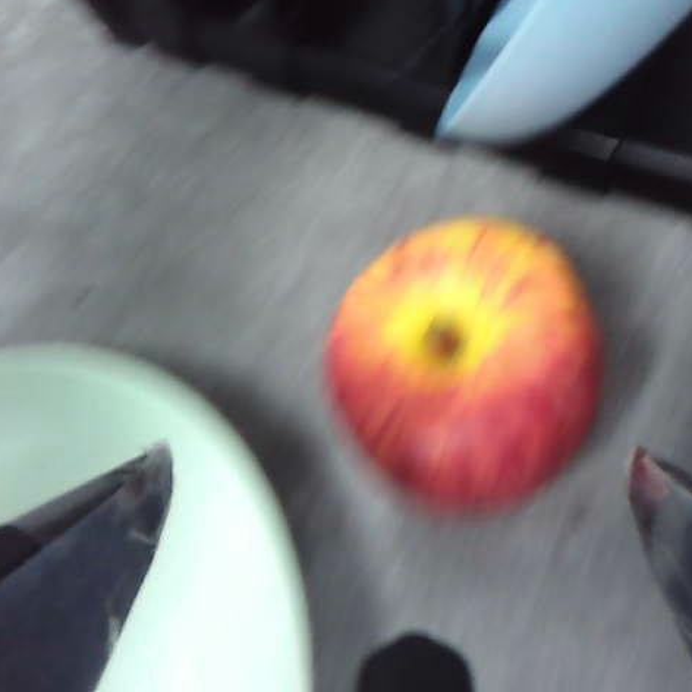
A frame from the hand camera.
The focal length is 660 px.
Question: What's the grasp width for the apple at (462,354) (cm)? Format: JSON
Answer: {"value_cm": 6.5}

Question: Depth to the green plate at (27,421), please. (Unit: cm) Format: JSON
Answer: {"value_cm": 24.1}

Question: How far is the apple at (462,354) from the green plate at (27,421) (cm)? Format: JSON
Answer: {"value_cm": 17.7}

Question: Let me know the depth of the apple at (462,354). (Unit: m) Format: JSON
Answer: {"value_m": 0.151}

